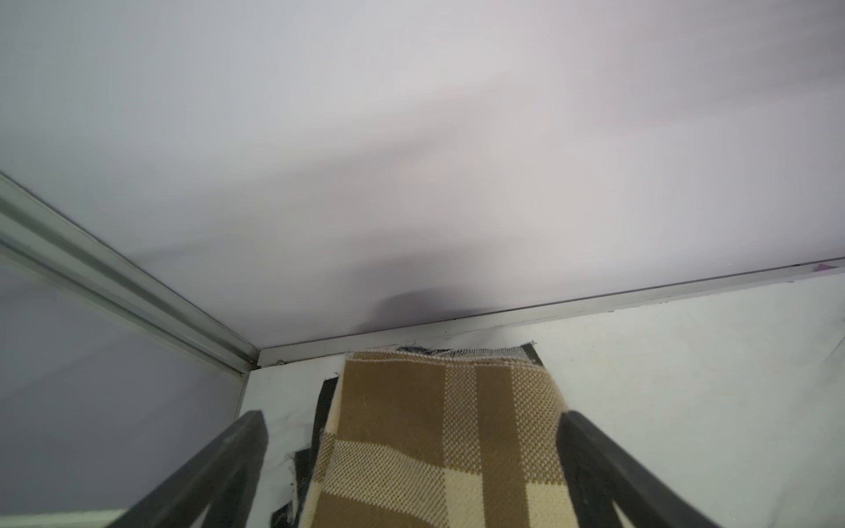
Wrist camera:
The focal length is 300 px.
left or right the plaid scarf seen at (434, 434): right
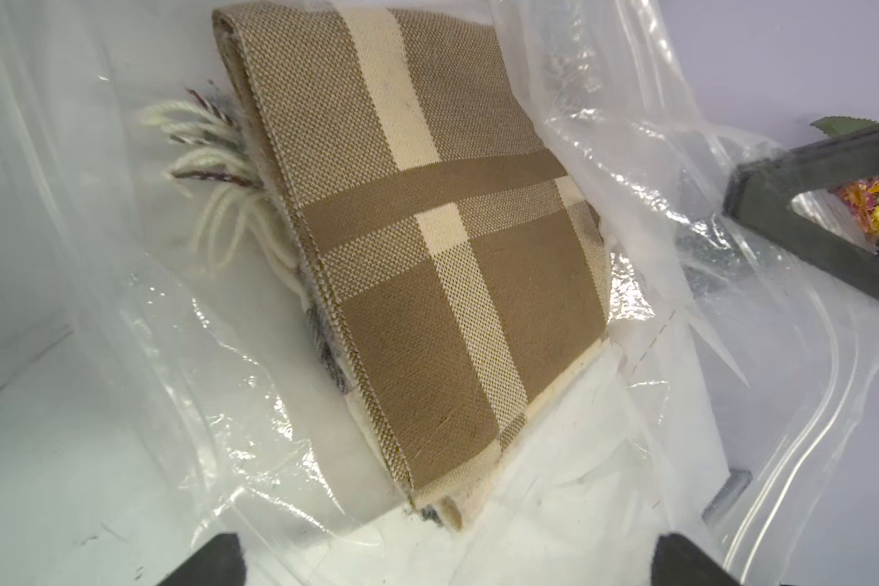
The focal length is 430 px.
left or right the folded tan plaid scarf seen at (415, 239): left
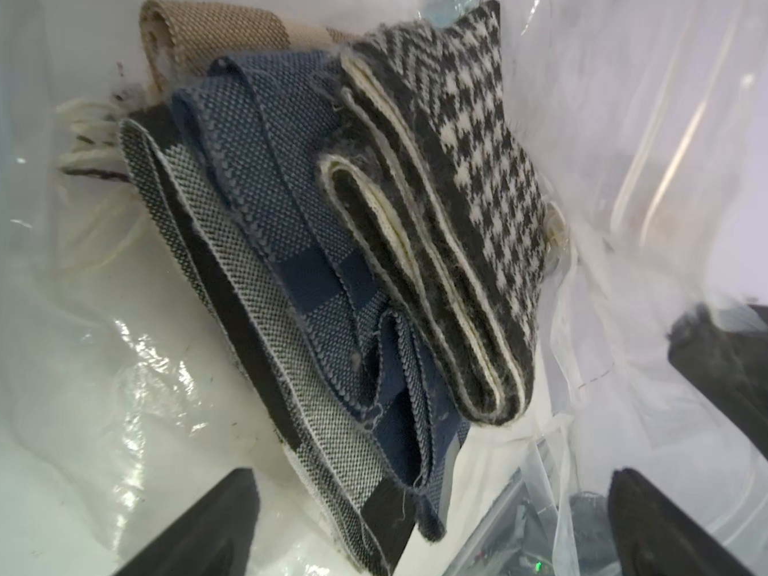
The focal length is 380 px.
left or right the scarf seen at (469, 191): right
